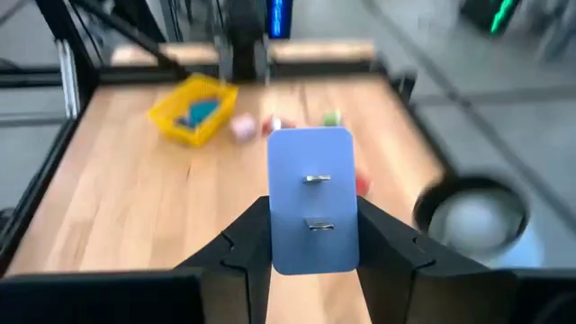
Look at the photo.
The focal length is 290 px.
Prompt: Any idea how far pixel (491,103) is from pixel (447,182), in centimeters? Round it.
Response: About 235 centimeters

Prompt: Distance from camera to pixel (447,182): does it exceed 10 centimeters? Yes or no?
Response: Yes

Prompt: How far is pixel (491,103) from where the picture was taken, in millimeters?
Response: About 2206 millimeters

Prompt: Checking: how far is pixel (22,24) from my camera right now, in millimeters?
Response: About 2443 millimeters

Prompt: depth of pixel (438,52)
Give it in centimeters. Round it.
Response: About 270 centimeters

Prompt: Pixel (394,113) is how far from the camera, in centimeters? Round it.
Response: About 68 centimeters

